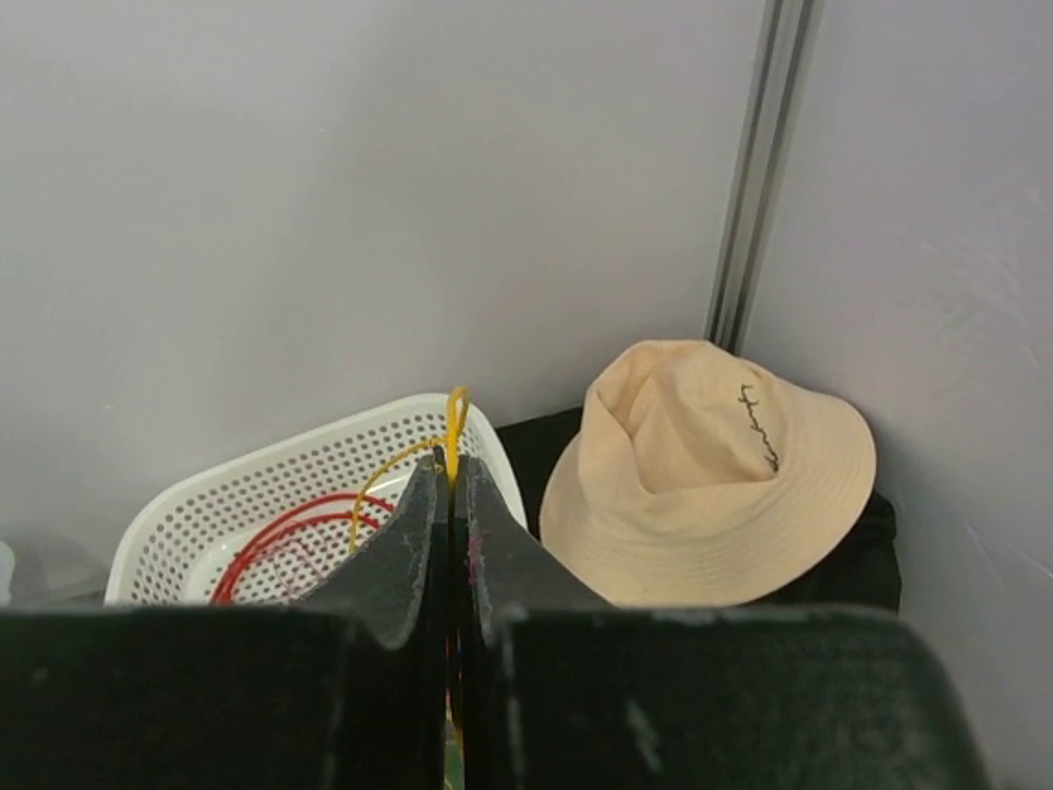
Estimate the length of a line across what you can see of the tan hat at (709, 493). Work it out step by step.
Actual size ≈ 21.2 cm
Edge pixels: (575, 436), (836, 548)
Size in pixels = sqrt((836 - 575)^2 + (548 - 436)^2) = 284 px
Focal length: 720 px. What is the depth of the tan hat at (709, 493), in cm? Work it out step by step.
Distance from the camera = focal length * actual size / size in pixels = 720 * 21.2 / 284 = 53.7 cm
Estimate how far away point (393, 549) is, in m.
0.095
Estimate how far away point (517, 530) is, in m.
0.102
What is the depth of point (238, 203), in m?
0.527
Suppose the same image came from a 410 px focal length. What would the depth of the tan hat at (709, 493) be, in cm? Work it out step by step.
Distance from the camera = focal length * actual size / size in pixels = 410 * 21.2 / 284 = 30.6 cm
